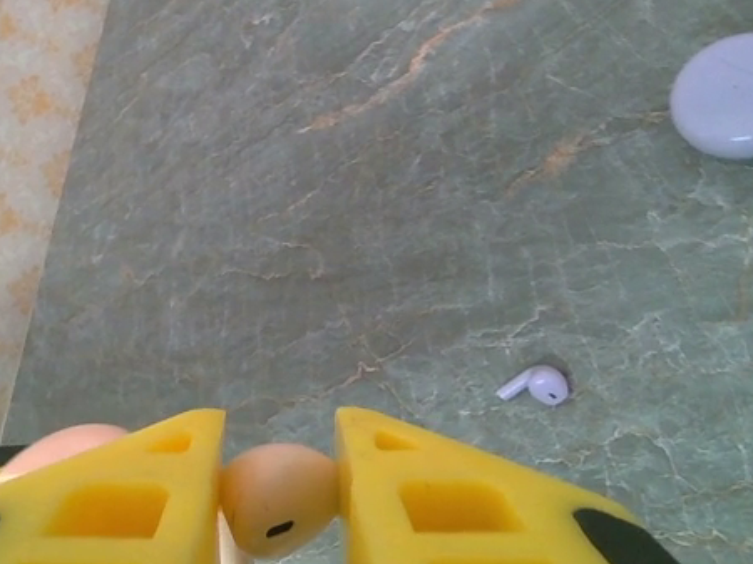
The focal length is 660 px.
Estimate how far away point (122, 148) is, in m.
0.631
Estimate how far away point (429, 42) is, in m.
0.389
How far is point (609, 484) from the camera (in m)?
0.260
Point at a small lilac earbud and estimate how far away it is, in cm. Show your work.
Location: (534, 384)
Edges: (509, 380), (569, 388)
Size in the image = √((569 - 509)² + (388 - 380)²) = 61 px
Actual size ≈ 2.5 cm
Depth = focal length × actual size / size in the image = 660 × 2.5 / 61 = 27.0 cm
